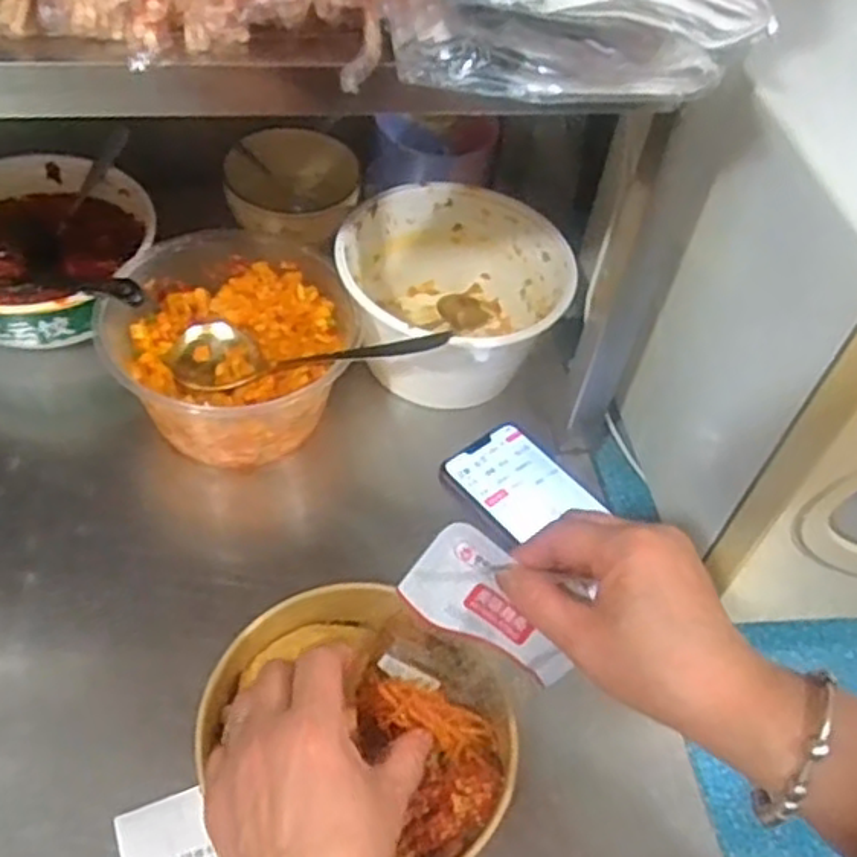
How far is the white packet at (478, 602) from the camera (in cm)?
40.2
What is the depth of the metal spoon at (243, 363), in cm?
57.9
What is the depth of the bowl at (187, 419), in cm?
60.8
